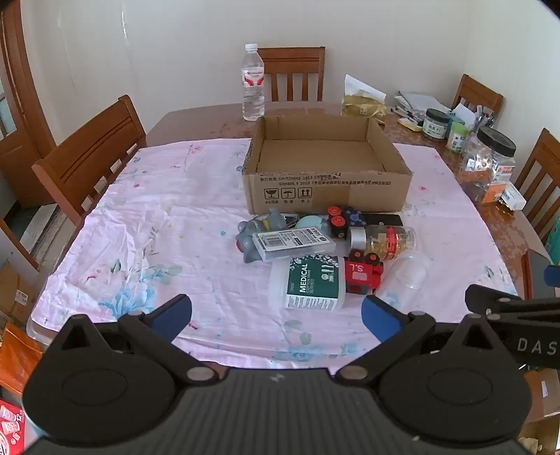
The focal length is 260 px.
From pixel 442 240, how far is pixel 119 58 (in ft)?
5.733

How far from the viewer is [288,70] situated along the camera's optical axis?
3.871ft

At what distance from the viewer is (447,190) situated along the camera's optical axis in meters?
0.443

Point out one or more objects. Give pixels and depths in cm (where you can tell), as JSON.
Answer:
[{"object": "red toy train", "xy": [362, 275], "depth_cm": 29.2}, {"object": "water bottle", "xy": [253, 84]}, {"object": "open empty cardboard box", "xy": [326, 189], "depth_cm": 36.5}, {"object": "pink floral cloth", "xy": [158, 231], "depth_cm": 38.4}, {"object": "grey elephant toy", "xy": [247, 233], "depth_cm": 33.1}, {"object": "black-and-red block toy", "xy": [345, 222], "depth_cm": 35.2}]

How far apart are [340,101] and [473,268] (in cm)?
134.1

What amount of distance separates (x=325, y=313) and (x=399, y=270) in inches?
4.22

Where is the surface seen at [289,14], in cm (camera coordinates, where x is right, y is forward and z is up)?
(6.5, 98.8, 113.8)

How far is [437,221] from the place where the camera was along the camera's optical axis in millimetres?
385

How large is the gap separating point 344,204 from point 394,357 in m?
0.337

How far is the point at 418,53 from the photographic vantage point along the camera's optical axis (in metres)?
1.079

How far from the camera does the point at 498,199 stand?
0.412 m

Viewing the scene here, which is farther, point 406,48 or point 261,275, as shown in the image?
point 406,48

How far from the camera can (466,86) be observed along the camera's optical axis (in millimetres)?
1050

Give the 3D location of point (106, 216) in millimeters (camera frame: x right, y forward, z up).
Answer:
(-321, 416, 36)

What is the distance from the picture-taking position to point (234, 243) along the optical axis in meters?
0.368

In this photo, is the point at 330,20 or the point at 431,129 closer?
the point at 431,129

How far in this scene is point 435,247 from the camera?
13.68 inches

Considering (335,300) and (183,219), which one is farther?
(183,219)
